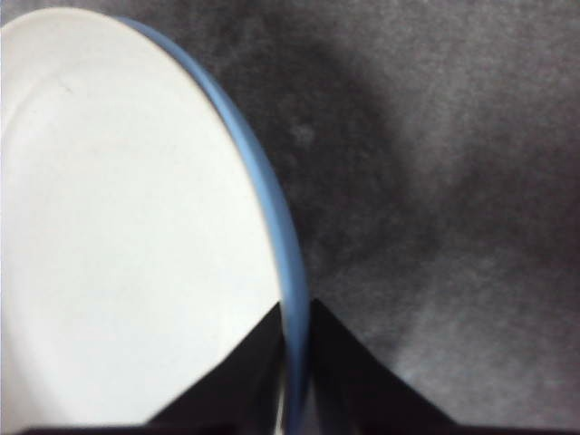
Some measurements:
Q: Compare the surface at (178, 54) with the surface at (113, 366): which one is closer to the camera?
A: The surface at (178, 54) is closest.
Q: Compare the surface at (208, 245) with the surface at (488, 90): which one is closer to the camera?
A: The surface at (488, 90) is closest.
Q: Compare the surface at (339, 376) with the surface at (4, 84): which one is closer to the camera?
A: The surface at (339, 376) is closest.
Q: Check whether the distance from the camera to the surface at (434, 281) exceeds 20 cm. Yes or no?
A: no
